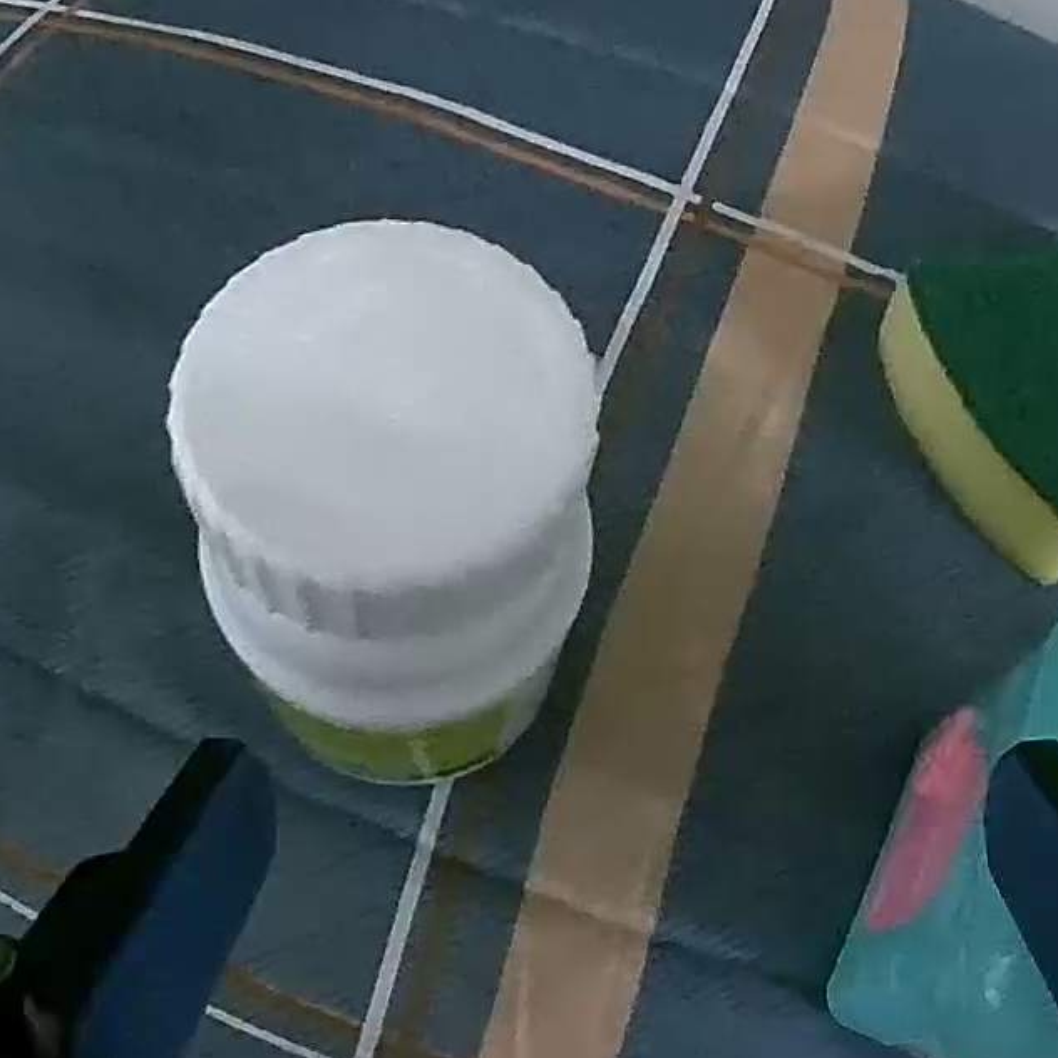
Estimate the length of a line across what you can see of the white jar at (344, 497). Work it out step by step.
True size ≈ 4.6 cm
Opposite edges: (183, 490), (586, 509)
Apparent size = √((586 − 183)² + (509 − 490)²) = 403 px
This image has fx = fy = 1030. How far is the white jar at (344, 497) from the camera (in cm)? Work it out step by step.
Depth = focal length × true size ÷ apparent size = 1030 × 4.6 ÷ 403 = 11.8 cm
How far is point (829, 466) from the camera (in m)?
0.233
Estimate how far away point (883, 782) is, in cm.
20.4
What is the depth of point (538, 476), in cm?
11.3
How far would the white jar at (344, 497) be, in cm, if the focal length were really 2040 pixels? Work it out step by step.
Depth = focal length × true size ÷ apparent size = 2040 × 4.6 ÷ 403 = 23.3 cm
